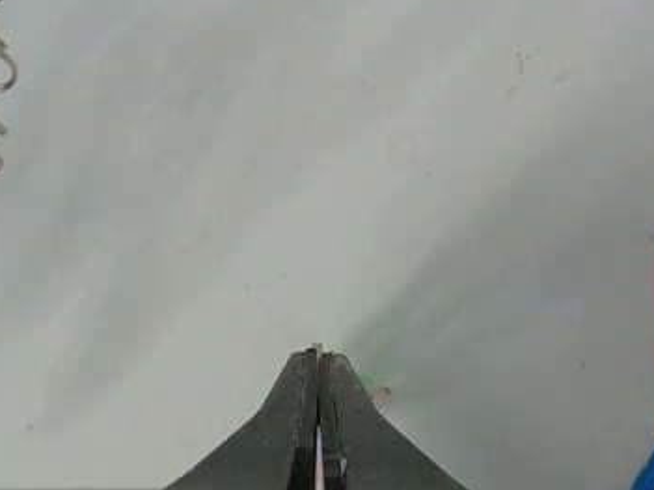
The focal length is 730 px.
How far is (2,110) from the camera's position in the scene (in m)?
0.304

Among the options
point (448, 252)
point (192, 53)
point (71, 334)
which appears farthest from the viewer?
point (192, 53)

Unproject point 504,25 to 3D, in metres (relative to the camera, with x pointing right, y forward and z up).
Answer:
(0.055, 0.230, 0.068)

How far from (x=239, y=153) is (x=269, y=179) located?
1.7 centimetres

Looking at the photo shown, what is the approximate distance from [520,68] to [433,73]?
2.7 cm

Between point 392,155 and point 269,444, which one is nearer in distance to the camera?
point 269,444

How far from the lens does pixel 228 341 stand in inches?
9.06

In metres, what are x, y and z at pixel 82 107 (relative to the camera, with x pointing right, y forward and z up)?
(-0.096, 0.288, 0.054)

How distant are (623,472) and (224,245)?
5.43 inches

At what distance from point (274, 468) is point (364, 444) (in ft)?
0.045

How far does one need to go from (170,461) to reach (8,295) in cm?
9.8

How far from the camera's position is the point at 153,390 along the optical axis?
235mm

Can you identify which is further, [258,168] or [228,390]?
[258,168]

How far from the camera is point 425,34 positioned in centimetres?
24.0

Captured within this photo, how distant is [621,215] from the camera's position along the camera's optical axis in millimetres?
198

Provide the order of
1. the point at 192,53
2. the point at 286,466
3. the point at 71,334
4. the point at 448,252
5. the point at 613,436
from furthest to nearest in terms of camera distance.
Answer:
the point at 192,53 > the point at 71,334 > the point at 448,252 > the point at 613,436 > the point at 286,466

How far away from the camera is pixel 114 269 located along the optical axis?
256mm

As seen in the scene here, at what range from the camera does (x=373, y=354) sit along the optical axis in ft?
0.692

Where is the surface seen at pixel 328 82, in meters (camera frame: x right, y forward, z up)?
(0.001, 0.248, 0.054)

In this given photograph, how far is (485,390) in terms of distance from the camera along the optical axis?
0.196 meters

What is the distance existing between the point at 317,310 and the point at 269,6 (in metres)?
0.117

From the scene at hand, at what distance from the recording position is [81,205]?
27.2cm

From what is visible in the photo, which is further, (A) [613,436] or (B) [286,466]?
(A) [613,436]
